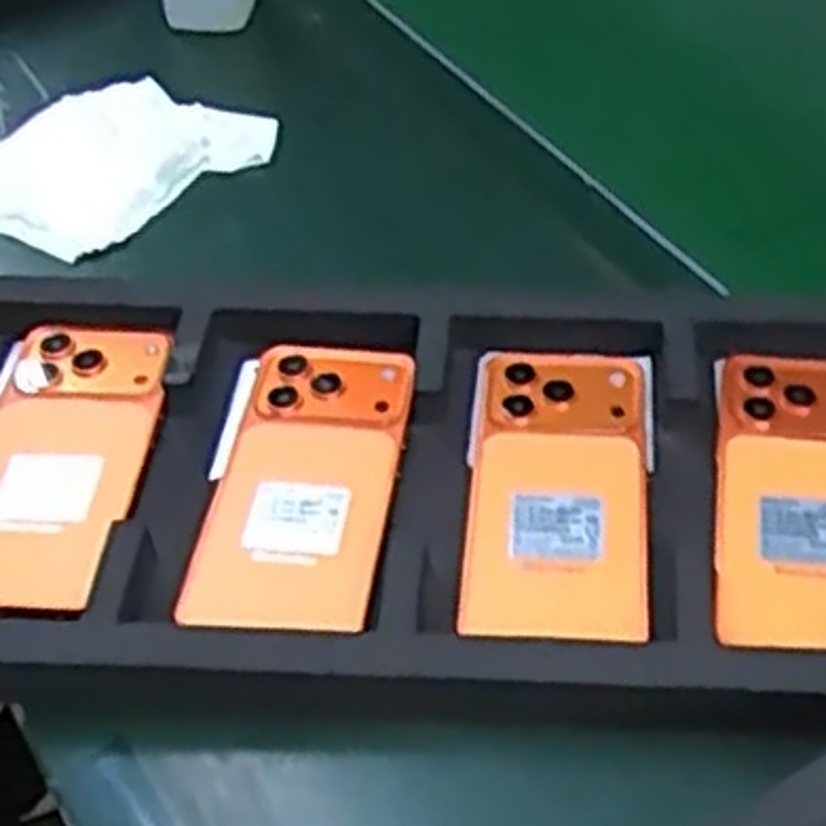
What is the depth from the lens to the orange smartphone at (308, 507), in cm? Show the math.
Opposite edges: (330, 347), (267, 631)
Physical size across the view ≈ 12.5 cm
Apparent size = √((330 − 267)² + (631 − 347)²) = 291 px
Focal length ≈ 1290 px
Depth = focal length × physical size / apparent size = 1290 × 12.5 / 291 = 55.4 cm
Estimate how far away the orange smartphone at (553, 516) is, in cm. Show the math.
Opposite edges: (553, 353), (553, 641)
Physical size across the view ≈ 12.4 cm
Apparent size = 641 − 353 = 288 px
Depth = focal length × physical size / apparent size = 1290 × 12.4 / 288 = 55.5 cm
